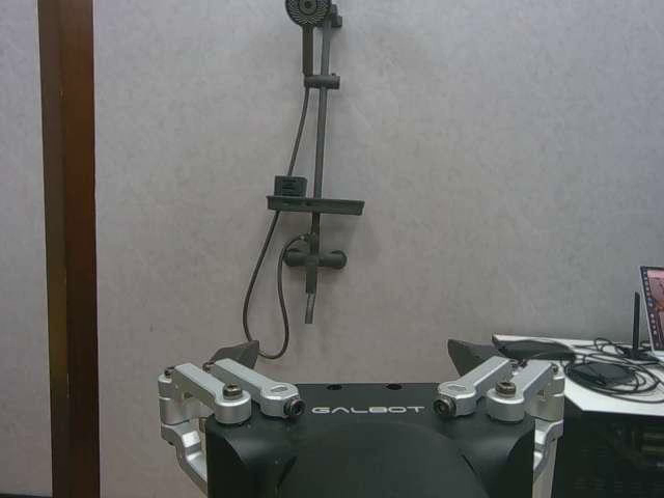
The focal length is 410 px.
**Question:** What's the depth of the surface at (577, 88) in this frame (m)?
**Answer:** 1.2

**Question:** How far off is the surface at (332, 260) from whoever took this picture (m)?
**Answer:** 1.2

**Question:** How far from the surface at (261, 160) is the surface at (332, 260) (m)?
**Answer:** 0.4

**Question:** I want to know how far the surface at (440, 106) is from the surface at (577, 88). [m]
**Answer:** 0.4

